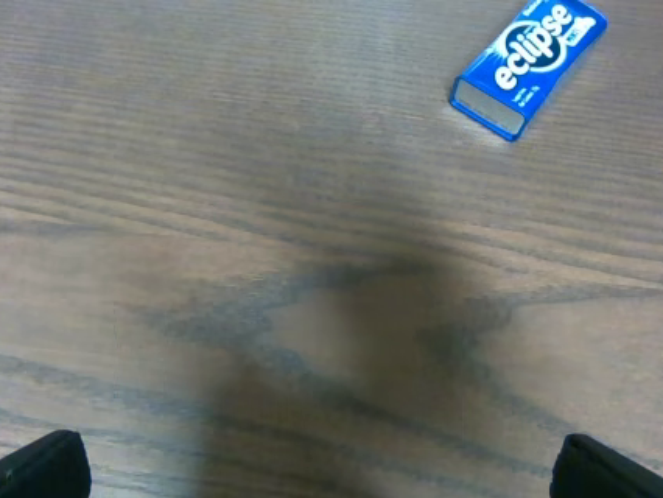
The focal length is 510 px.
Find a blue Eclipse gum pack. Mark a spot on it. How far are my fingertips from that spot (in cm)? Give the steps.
Where the fingertips would meet: at (312, 460), depth ≈ 9.5 cm
Blue Eclipse gum pack: at (501, 91), depth ≈ 22.6 cm
Forward = object depth − fingertip depth = 22.6 − 9.5 = 13.1 cm
Right of the fingertips ≈ 8.4 cm
Down from the fingertips ≈ -12.0 cm
Straight-line distance = √(forward² + right² + down²) = √(13.1² + 8.4² + (-12.0)²) = 19.7 cm
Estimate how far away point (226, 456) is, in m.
0.19
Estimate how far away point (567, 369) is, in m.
0.20
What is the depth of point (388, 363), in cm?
20.2
